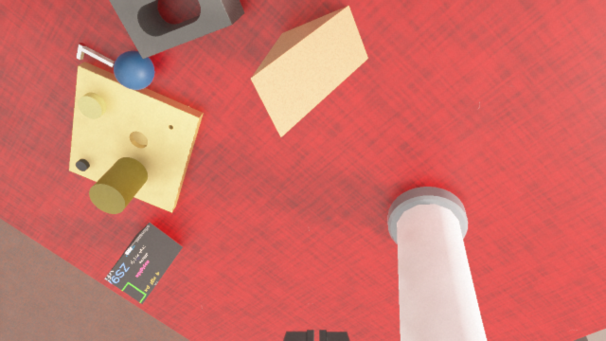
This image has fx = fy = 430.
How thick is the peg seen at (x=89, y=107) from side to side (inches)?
Approximately 1.1 inches

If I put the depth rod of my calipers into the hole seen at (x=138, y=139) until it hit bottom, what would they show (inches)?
Approximately 0.3 inches

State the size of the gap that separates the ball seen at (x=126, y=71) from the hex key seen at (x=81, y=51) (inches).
Approximately 0.6 inches

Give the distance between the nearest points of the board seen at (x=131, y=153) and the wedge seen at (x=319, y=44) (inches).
Approximately 4.9 inches

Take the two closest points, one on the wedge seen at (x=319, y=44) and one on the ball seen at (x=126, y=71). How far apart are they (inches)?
Approximately 5.5 inches

